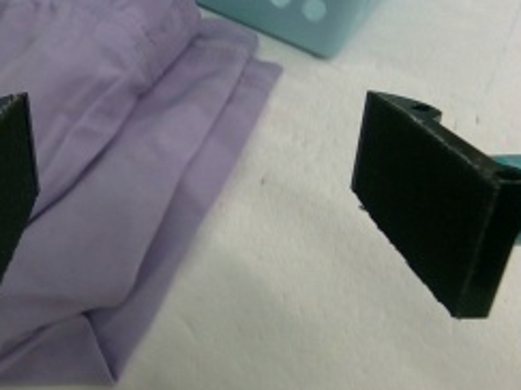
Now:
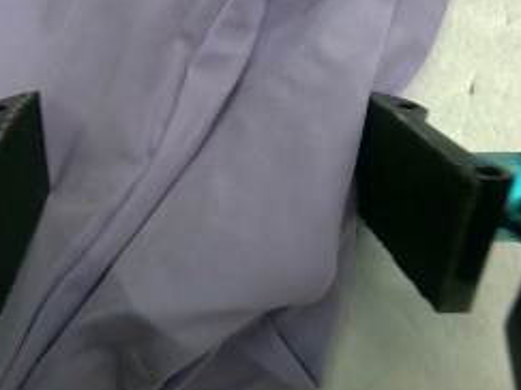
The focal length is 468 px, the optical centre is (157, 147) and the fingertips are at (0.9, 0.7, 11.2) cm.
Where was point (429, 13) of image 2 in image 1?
[241, 127]
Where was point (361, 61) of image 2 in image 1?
[181, 153]
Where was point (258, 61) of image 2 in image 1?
[120, 140]
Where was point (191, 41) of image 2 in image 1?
[71, 117]
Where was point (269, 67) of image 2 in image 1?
[119, 145]
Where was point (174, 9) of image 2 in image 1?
[62, 92]
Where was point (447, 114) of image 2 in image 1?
[243, 195]
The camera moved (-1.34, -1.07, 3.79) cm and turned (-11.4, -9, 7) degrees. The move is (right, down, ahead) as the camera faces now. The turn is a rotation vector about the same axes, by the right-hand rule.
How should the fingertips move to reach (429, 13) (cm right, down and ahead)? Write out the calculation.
Match in image 1: (241, 127)
Lens distortion: small
Without the rotation = (241, 127) rotated by (11.4, 9, -7) degrees = (315, 13)
Disparity in x = 315 - 429 = -114 px
Pixels from centre = 315 - 157 = 158 px
Depth = (focal length * move right - pixels from centre * move ahead) / disparity = (468 * (-1.34) - 158 * 3.79) / (-114) = (-627.12 - 598.82) / (-114) = -1225.94 / (-114) = 10.8 cm
Right of the camera = (x - centre x) * depth / focal length = (429 - 157) * 10.8 / 468 = 6.3 cm
Down from the camera = (y - centre y) * depth / focal length = (13 - 147) * 10.8 / 468 = -3.1 cm
Offset = (right, down, depth) - fingertips = (6.3, -3.1, 10.8) - (0.9, 0.7, 11.2) = (5.4, -3.8, -0.4) cm
Between the fingers? no
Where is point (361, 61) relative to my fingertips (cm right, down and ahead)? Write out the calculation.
Match in image 1: (181, 153)
Lens distortion: small
Without the rotation = (181, 153) rotated by (11.4, 9, -7) degrees = (252, 50)
Disparity in x = 252 - 361 = -109 px
Pixels from centre = 252 - 157 = 95 px
Depth = (focal length * move right - pixels from centre * move ahead) / disparity = (468 * (-1.34) - 95 * 3.79) / (-109) = (-627.12 - 360.05) / (-109) = -987.17 / (-109) = 9.1 cm
Right of the camera = (x - centre x) * depth / focal length = (361 - 157) * 9.1 / 468 = 4.0 cm
Down from the camera = (y - centre y) * depth / focal length = (61 - 147) * 9.1 / 468 = -1.7 cm
Offset = (right, down, depth) - fingertips = (4.0, -1.7, 9.1) - (0.9, 0.7, 11.2) = (3.1, -2.4, -2.1) cm
Between the fingers? no
